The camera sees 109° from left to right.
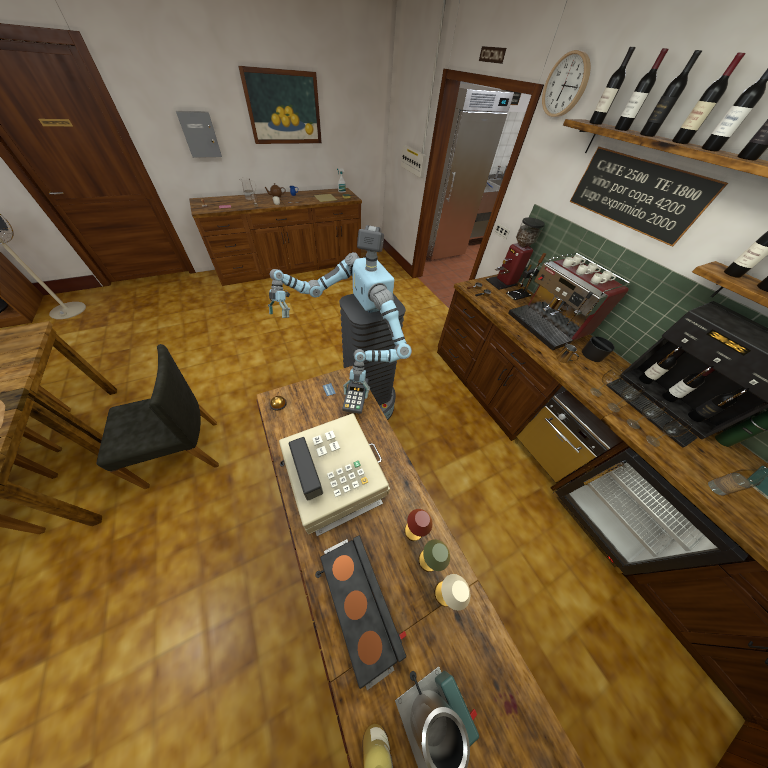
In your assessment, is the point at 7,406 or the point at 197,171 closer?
the point at 7,406

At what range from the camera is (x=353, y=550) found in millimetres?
1102

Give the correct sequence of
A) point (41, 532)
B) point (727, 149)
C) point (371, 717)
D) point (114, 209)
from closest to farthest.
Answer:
point (371, 717)
point (727, 149)
point (41, 532)
point (114, 209)

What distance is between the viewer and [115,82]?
8.263ft

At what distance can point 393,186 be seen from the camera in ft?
13.095

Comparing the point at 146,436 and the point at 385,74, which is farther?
the point at 385,74

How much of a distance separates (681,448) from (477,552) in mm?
1382

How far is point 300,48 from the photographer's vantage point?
2859 mm

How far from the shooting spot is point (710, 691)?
1.589 meters

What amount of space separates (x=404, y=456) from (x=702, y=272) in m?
1.811

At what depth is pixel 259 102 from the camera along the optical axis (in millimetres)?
2994

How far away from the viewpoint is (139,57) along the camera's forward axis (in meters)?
2.481

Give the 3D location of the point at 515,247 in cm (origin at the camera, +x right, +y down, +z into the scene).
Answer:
(113.0, -117.3, 235.2)

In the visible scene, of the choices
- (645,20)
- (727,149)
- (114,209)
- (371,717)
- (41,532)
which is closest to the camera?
(371,717)

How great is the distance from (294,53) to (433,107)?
155.5cm

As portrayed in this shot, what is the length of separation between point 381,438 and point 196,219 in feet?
11.238

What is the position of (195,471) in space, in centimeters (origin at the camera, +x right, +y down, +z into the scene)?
(-148.7, 69.0, 215.9)

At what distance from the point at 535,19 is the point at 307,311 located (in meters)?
3.057

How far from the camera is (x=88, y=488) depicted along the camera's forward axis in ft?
6.639

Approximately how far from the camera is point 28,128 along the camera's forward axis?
99.28 inches

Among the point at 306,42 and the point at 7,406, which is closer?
the point at 7,406

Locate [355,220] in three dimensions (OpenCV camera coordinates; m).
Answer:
(-0.405, -2.322, 3.886)

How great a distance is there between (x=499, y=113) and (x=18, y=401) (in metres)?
5.287
